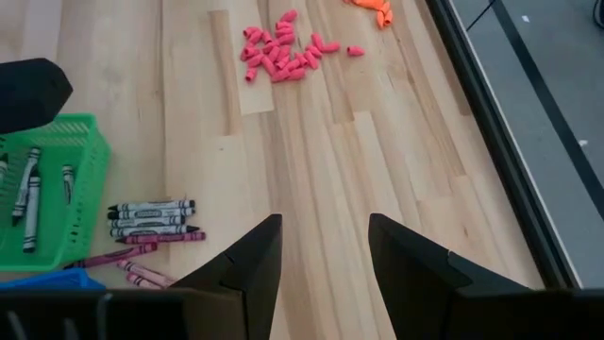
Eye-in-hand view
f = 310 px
Question: How much should the claw move across and up or down to aim at the pink crayon at (128, 265)?
Answer: 183 mm left, 141 mm down

Question: Relative to the hand, does the green basket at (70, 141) fall on the left or right?
Answer: Left

Question: Estimate depth: the pink crayon at (128, 265).
Answer: 307 mm

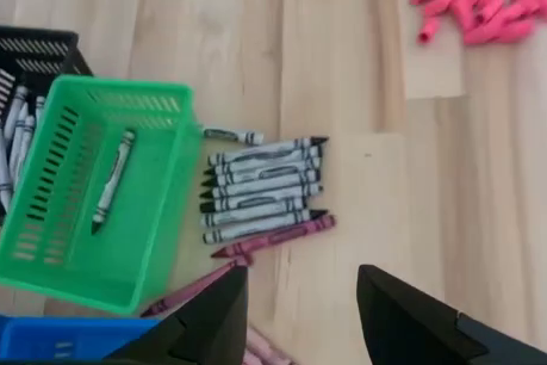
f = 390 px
Question: How much should the claw move across and up or down to aim at the black basket at (6, 56)?
Answer: 241 mm left, 65 mm up

Question: Relative to the hand, does the slatted green basket at (101, 270) fall on the left or right?
Answer: Left

Question: Estimate depth: the black basket at (6, 56).
Answer: 335 mm

